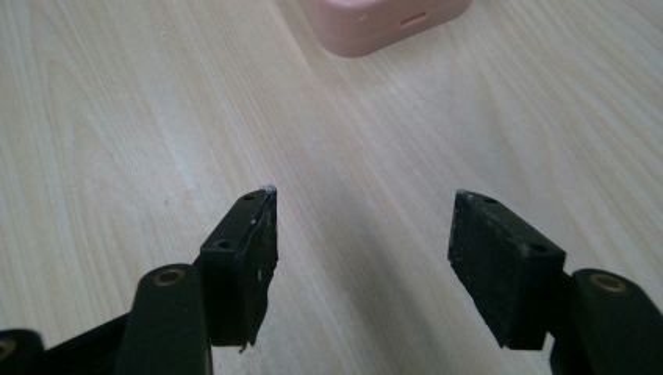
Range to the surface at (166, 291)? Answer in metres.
0.062 metres.
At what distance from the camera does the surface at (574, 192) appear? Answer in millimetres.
150 millimetres.
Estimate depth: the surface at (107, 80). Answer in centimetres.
17.8 centimetres.
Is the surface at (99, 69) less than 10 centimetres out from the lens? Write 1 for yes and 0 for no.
0
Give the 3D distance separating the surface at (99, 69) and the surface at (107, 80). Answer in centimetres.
0.9 centimetres.
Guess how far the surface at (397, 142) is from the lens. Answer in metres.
0.160 metres.
